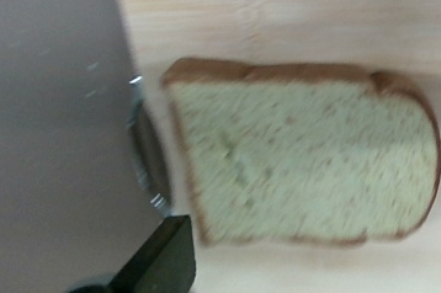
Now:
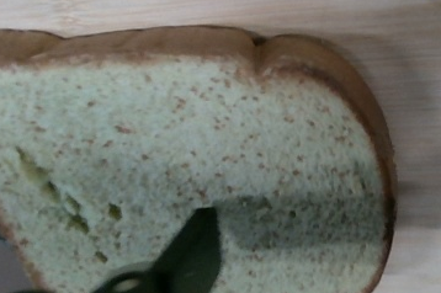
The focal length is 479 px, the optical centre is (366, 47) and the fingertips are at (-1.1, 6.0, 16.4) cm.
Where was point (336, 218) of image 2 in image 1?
[406, 179]
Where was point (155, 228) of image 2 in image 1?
[292, 184]
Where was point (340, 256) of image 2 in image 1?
[404, 204]
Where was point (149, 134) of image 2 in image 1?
[304, 125]
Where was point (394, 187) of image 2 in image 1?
out of view
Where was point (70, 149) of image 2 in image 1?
[253, 132]
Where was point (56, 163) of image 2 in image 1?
[240, 140]
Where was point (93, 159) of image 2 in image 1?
[265, 139]
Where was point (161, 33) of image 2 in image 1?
[318, 67]
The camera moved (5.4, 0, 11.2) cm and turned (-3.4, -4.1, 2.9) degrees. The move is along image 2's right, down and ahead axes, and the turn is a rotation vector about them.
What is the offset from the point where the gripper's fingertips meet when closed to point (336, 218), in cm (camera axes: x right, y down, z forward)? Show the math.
Match in image 1: (406, 179)
Lens distortion: small
With the camera's turn undone = (406, 179) rotated by (3.4, 4.1, -2.9) degrees = (446, 147)
Disparity in x = 446 - 336 = 110 px
Pixels from centre = 446 - 366 = 80 px
Depth = (focal length × move right - pixels from centre × move ahead) / disparity = (479 × 5.4 - 80 × 11.2) / 110 = (2586.6 - 896) / 110 = 1690.6 / 110 = 15.4 cm
Right of the camera = (x - centre x) × depth / focal length = (336 - 366) × 15.4 / 479 = -1.0 cm
Down from the camera = (y - centre y) × depth / focal length = (218 - 47) × 15.4 / 479 = 5.5 cm
From the fingertips = (right, down, depth) - fingertips = (-1.0, 5.5, 15.4) - (-1.1, 6.0, 16.4) = (0.1, -0.5, -1.0) cm
Is that point where the fingertips would close? yes
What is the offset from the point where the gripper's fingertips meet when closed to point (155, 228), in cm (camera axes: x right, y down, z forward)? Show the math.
Match in image 1: (292, 184)
Lens distortion: small
With the camera's turn undone = (292, 184) rotated by (3.4, 4.1, -2.9) degrees = (334, 155)
Disparity in x = 334 - 155 = 179 px
Pixels from centre = 334 - 366 = -32 px
Depth = (focal length × move right - pixels from centre × move ahead) / disparity = (479 × 5.4 - (-32) × 11.2) / 179 = (2586.6 - (-358.4)) / 179 = 2945 / 179 = 16.5 cm
Right of the camera = (x - centre x) × depth / focal length = (155 - 366) × 16.5 / 479 = -7.3 cm
Down from the camera = (y - centre y) × depth / focal length = (228 - 47) × 16.5 / 479 = 6.2 cm
From the fingertips = (right, down, depth) - fingertips = (-7.3, 6.2, 16.5) - (-1.1, 6.0, 16.4) = (-6.2, 0.2, 0.1) cm
Is that point where the fingertips would close? no
